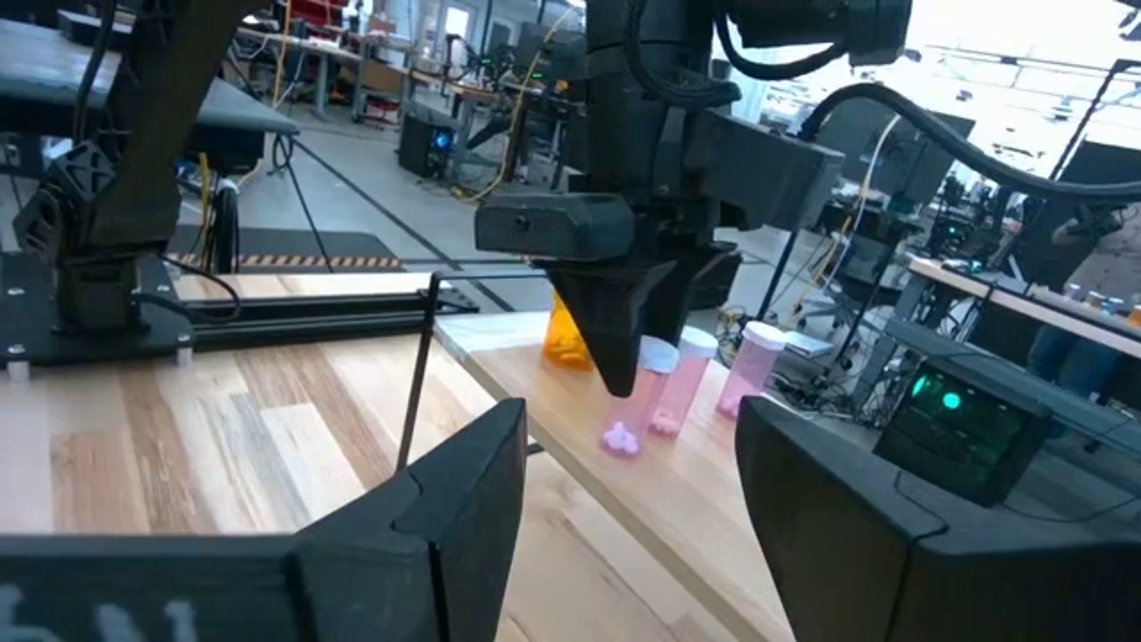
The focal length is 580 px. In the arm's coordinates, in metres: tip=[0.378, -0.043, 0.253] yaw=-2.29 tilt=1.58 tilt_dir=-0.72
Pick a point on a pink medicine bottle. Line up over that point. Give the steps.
Pink medicine bottle: pixel (699, 345)
Going straight down, the gripper lands: below the image
Offset right in the image ≈ 0.067 m
Offset up in the image ≈ 0.197 m
Image right, in the arm's axes = (cos(yaw), sin(yaw)) = (cos(-2.29), sin(-2.29)) = (-0.659, -0.752)
Image up, in the arm's axes = (-sin(yaw), cos(yaw)) = (0.752, -0.659)
Move = offset right × image right + offset up × image up = 0.067 × (-0.659, -0.752) + 0.197 × (0.752, -0.659) = (0.104, -0.180) m
New position = tip + move = (0.378, -0.043) + (0.104, -0.180) = (0.482, -0.223) m
Length of the move = √(0.104² + (-0.180)²) = 0.208 m
Lined up to begin with (within 0.02 m)? 0.208 ≥ 0.02, so no
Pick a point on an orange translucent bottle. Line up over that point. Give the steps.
Orange translucent bottle: pixel (564, 346)
Going straight down, the gripper lands: below the image
Offset right in the image ≈ -0.001 m
Offset up in the image ≈ 0.258 m
Image right, in the arm's axes = (cos(yaw), sin(yaw)) = (cos(-2.29), sin(-2.29)) = (-0.659, -0.752)
Image up, in the arm's axes = (-sin(yaw), cos(yaw)) = (0.752, -0.659)
Move = offset right × image right + offset up × image up = -0.001 × (-0.659, -0.752) + 0.258 × (0.752, -0.659) = (0.195, -0.169) m
New position = tip + move = (0.378, -0.043) + (0.195, -0.169) = (0.573, -0.212) m
Length of the move = √(0.195² + (-0.169)²) = 0.258 m
Lined up to begin with (within 0.02 m)? 0.258 ≥ 0.02, so no
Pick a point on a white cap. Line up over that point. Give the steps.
White cap: pixel (762, 336)
Going straight down, the gripper lands: below the image
Offset right in the image ≈ 0.116 m
Offset up in the image ≈ 0.237 m
Image right, in the arm's axes = (cos(yaw), sin(yaw)) = (cos(-2.29), sin(-2.29)) = (-0.659, -0.752)
Image up, in the arm's axes = (-sin(yaw), cos(yaw)) = (0.752, -0.659)
Move = offset right × image right + offset up × image up = 0.116 × (-0.659, -0.752) + 0.237 × (0.752, -0.659) = (0.102, -0.243) m
New position = tip + move = (0.378, -0.043) + (0.102, -0.243) = (0.480, -0.286) m
Length of the move = √(0.102² + (-0.243)²) = 0.264 m
Lined up to begin with (within 0.02 m)? 0.264 ≥ 0.02, so no
